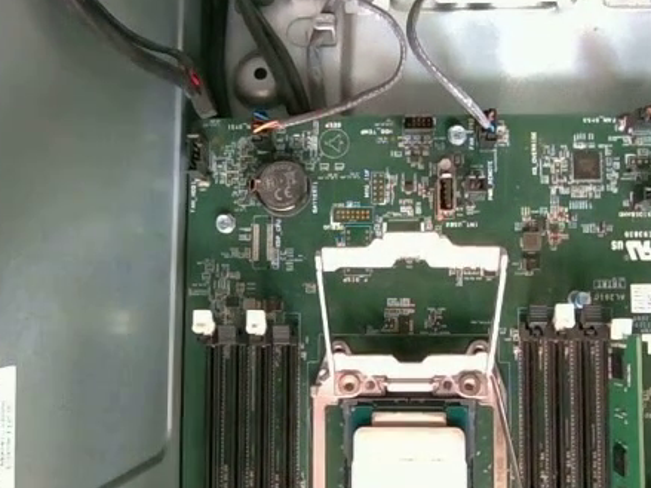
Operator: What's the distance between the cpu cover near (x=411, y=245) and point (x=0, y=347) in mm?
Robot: approx. 112 mm
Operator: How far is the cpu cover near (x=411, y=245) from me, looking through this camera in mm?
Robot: approx. 183 mm
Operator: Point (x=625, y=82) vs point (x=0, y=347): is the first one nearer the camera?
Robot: nope
